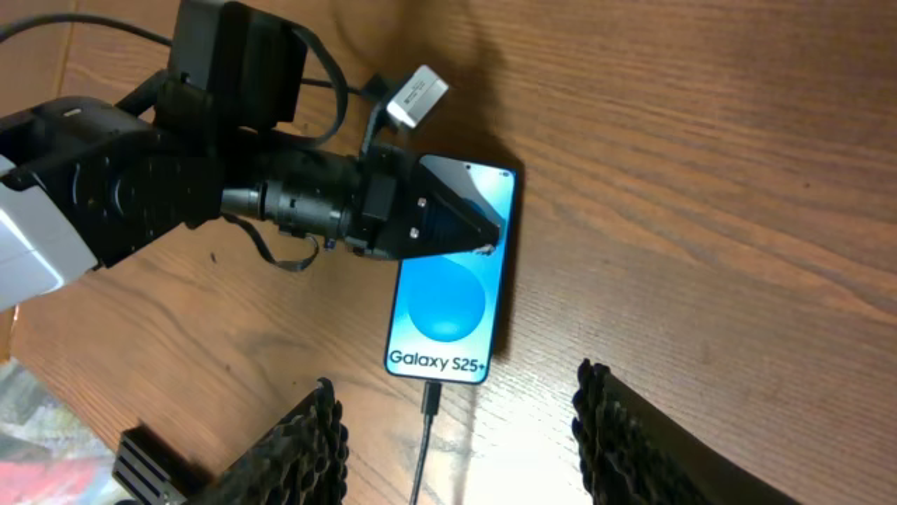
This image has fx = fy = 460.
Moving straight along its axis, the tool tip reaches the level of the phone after twenty-one centimetres.
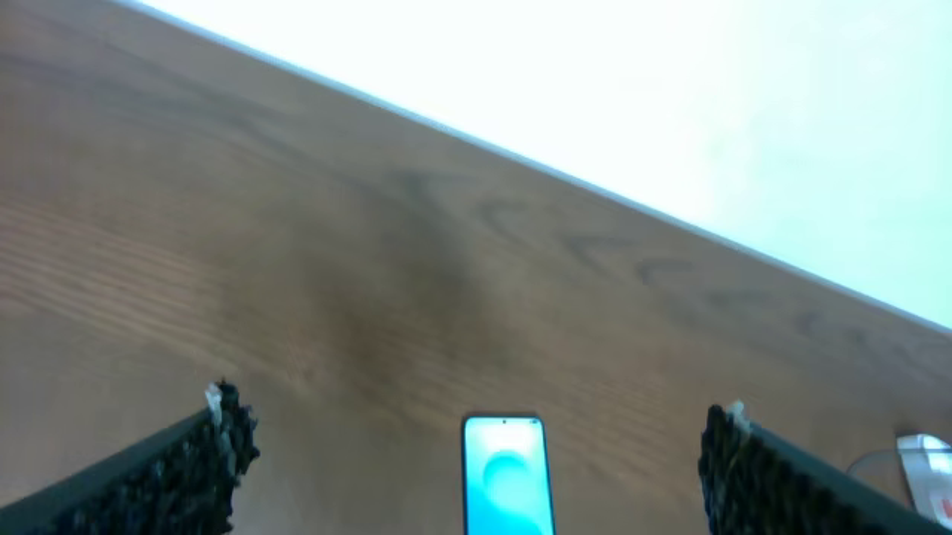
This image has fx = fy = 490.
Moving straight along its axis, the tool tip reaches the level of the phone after twenty centimetres.
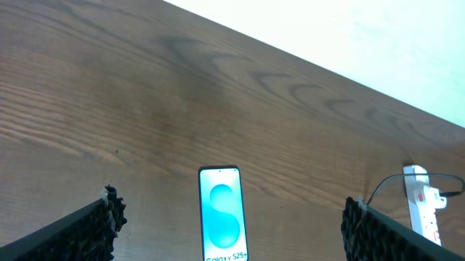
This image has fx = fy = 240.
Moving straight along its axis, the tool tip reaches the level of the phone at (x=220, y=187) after twenty-five centimetres.
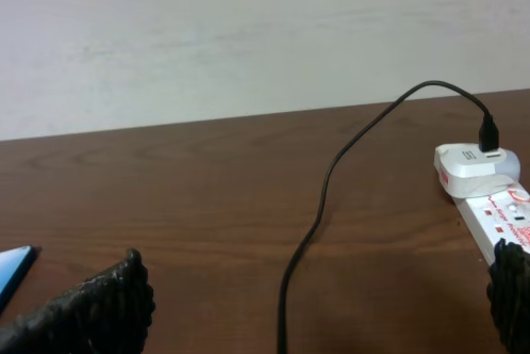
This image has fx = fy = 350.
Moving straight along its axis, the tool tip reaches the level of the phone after twenty centimetres.
